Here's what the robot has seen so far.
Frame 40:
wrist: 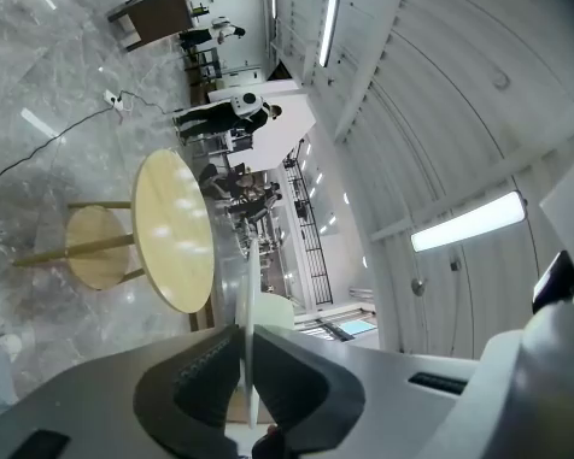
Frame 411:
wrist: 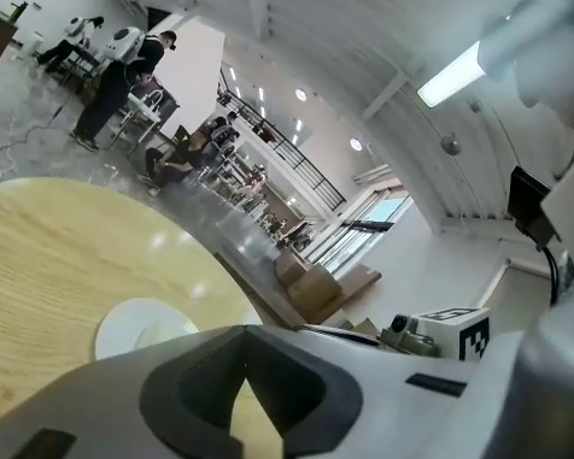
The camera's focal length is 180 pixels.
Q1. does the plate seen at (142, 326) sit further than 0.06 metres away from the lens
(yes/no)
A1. yes

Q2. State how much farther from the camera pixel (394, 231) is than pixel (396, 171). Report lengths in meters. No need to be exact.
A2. It's 0.8 metres farther away.

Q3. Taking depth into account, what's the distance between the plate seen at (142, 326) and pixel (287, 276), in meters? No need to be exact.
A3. Looks like 3.0 metres.

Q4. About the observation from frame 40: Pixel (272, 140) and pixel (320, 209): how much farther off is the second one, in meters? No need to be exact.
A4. Around 2.7 metres deeper.

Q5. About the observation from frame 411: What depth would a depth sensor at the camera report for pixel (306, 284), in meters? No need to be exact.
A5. 2.6 metres or so.

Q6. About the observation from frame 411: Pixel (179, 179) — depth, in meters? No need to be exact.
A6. Roughly 2.0 metres.

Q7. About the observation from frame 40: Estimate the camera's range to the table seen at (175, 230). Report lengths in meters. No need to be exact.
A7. Estimated at 0.5 metres.

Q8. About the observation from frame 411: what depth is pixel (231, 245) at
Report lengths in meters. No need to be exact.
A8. Maybe 2.4 metres.

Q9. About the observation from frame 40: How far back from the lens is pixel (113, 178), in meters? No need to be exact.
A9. Looks like 0.9 metres.

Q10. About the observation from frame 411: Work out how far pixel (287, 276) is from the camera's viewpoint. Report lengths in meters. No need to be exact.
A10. The camera is 3.0 metres from pixel (287, 276).

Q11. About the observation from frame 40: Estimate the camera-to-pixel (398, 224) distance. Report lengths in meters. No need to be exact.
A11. Its depth is about 2.1 metres.

